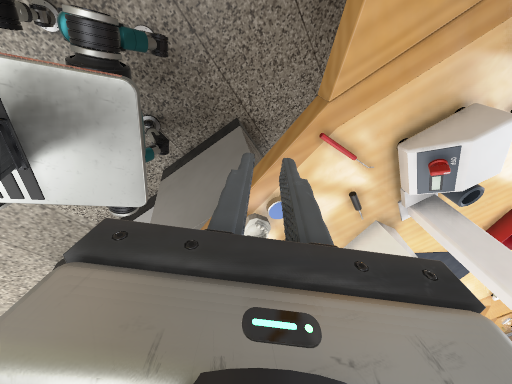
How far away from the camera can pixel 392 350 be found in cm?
5.0

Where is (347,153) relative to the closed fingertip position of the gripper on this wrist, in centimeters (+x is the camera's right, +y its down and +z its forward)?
(16.2, -4.9, 19.7)

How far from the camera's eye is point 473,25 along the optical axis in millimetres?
316

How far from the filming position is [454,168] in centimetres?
38.9

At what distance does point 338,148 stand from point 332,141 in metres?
0.022

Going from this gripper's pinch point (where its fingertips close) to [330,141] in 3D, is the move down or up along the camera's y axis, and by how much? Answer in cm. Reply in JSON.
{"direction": "up", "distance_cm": 6.6}

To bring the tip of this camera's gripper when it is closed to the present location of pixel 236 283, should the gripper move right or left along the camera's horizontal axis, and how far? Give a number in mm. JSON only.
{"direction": "left", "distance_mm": 16}

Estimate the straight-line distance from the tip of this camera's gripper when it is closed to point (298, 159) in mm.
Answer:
210

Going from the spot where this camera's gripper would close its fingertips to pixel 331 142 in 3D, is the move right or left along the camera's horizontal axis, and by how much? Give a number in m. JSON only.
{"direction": "right", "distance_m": 0.124}

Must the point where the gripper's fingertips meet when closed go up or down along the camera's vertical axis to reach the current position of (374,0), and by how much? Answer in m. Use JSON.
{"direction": "up", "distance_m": 0.221}

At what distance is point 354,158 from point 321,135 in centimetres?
9.4

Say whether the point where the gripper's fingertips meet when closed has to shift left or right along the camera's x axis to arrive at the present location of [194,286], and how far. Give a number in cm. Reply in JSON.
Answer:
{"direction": "left", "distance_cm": 2.7}

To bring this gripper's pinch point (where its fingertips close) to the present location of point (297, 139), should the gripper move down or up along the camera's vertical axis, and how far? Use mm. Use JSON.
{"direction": "up", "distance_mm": 68}

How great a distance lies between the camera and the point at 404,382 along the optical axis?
4.5cm

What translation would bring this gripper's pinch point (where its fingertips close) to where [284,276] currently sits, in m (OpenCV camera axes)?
(-0.002, 0.050, -0.141)

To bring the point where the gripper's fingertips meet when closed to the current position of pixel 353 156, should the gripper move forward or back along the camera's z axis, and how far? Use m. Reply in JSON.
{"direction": "forward", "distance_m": 0.205}

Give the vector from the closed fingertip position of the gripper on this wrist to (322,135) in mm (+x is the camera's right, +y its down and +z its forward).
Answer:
(104, -74, 163)

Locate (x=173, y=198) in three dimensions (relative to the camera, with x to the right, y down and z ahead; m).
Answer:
(-0.391, 0.031, 1.013)

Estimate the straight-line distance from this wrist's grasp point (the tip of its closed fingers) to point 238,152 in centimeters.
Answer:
76.4
